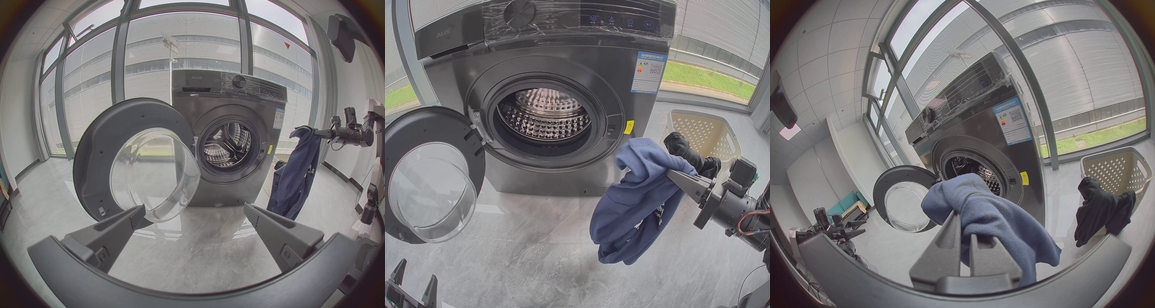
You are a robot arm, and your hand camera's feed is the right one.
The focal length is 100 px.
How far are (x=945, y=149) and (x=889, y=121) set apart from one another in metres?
2.70

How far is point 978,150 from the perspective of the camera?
348mm

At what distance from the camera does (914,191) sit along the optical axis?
50.4cm

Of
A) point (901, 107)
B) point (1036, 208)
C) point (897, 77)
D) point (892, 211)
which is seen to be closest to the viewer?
point (1036, 208)

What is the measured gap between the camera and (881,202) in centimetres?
46.8

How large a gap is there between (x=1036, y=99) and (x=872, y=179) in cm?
433.0

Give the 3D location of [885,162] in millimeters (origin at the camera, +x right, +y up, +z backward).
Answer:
(-2693, -295, -3127)

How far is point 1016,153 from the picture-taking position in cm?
27.0

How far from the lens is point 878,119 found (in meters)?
2.48

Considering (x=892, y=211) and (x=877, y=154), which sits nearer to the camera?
(x=892, y=211)

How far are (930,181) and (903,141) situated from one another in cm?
222.7

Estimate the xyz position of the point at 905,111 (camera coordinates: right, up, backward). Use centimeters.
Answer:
(-104.0, 77.7, -167.0)

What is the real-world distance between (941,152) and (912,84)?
60.40 inches

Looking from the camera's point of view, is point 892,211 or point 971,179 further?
point 892,211

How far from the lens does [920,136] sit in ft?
1.52

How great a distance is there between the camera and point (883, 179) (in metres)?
0.46

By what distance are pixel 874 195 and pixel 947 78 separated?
4.275 ft

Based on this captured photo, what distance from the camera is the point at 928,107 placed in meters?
0.36

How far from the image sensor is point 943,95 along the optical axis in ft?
0.98

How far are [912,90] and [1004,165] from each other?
5.755 ft

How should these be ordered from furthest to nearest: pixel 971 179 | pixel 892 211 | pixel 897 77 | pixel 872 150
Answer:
pixel 872 150, pixel 897 77, pixel 892 211, pixel 971 179

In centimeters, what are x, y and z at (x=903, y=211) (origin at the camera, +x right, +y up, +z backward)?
(-34.8, -33.6, -50.5)
